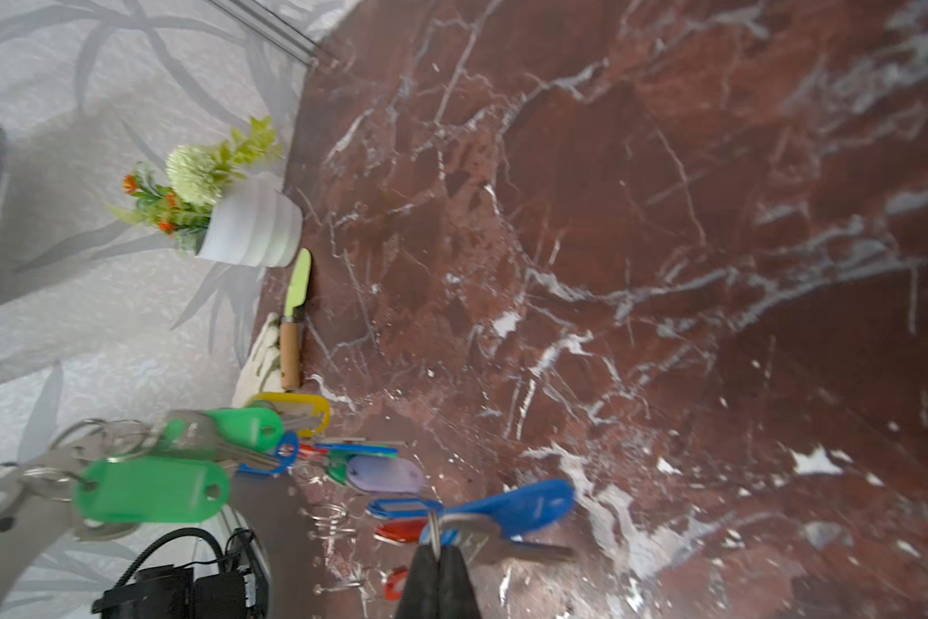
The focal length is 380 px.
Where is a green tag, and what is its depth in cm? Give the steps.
Position in the image: (149, 488)
Endpoints: (151, 521), (152, 456)
Span in the image = √((152 − 151)² + (521 − 456)²) = 65 px
Real span ≈ 2.3 cm
Depth = focal length × real span ÷ span in the image = 380 × 2.3 ÷ 65 = 13.4 cm
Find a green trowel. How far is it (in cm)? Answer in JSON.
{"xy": [301, 275], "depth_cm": 52.4}
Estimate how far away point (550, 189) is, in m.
0.246
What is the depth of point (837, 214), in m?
0.146
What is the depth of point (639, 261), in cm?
19.9
